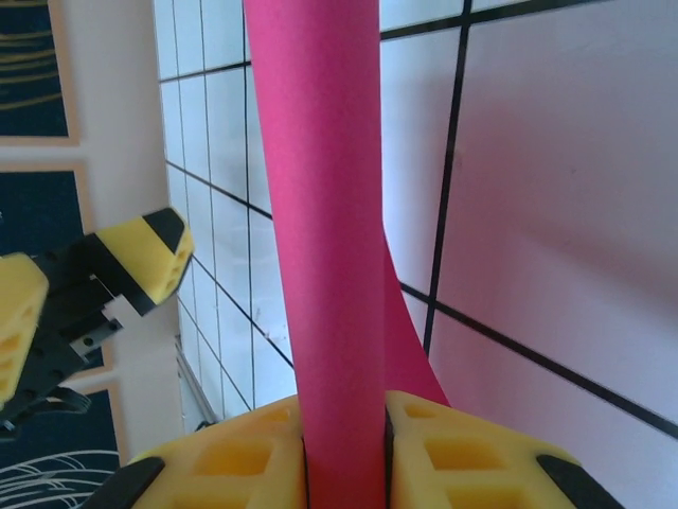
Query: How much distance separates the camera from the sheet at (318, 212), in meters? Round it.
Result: 0.05 m
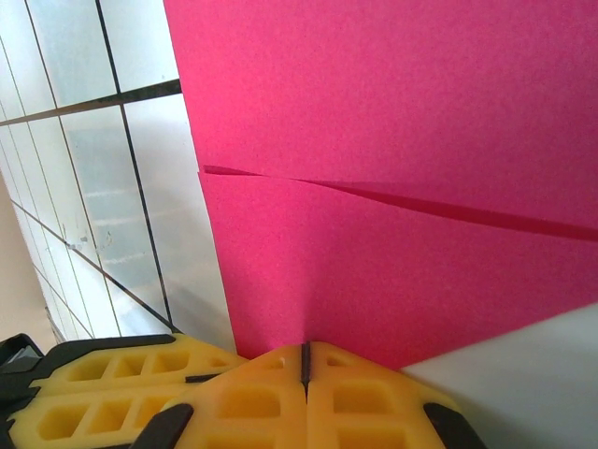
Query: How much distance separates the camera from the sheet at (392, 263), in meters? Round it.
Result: 0.07 m
